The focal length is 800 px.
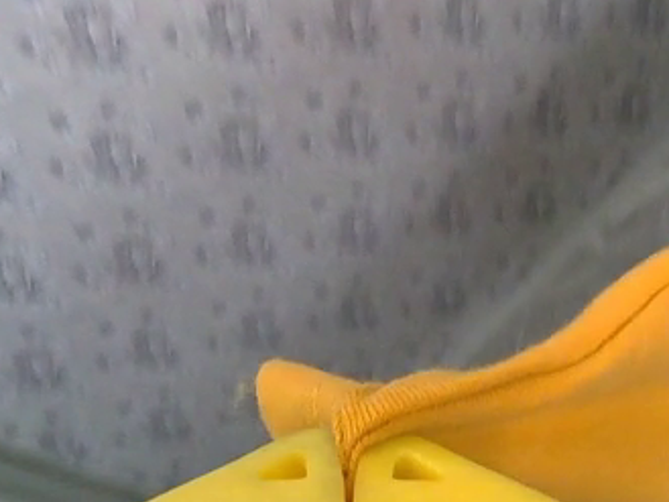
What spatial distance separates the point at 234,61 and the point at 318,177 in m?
0.117

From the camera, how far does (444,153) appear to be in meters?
0.632

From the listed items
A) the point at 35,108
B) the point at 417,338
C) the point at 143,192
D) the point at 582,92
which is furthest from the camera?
the point at 417,338

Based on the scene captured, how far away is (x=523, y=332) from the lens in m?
0.697

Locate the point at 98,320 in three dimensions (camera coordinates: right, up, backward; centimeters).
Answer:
(-17.6, -5.1, -60.3)

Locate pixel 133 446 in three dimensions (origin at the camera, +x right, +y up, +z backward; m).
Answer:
(-0.169, -0.163, -0.685)

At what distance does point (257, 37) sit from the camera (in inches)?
20.59

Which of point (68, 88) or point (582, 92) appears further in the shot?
point (582, 92)

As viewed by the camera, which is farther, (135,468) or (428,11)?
(135,468)

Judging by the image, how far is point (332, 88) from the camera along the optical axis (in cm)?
56.4

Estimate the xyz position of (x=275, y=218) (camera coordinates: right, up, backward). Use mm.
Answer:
(-45, 25, -608)

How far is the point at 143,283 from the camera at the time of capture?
600mm

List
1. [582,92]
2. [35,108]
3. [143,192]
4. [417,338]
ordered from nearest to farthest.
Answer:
[35,108]
[143,192]
[582,92]
[417,338]

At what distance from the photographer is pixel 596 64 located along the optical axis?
2.092 ft

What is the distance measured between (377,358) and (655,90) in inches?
13.33

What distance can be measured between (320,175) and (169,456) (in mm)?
289

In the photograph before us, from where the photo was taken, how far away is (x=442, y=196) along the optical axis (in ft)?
2.150

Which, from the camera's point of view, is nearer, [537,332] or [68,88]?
[68,88]

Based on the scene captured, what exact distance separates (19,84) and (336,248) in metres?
0.274

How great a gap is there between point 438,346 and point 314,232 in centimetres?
19.4

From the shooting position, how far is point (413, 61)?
0.576 meters

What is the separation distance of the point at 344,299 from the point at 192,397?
15.1 centimetres

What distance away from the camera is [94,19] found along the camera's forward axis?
479 millimetres
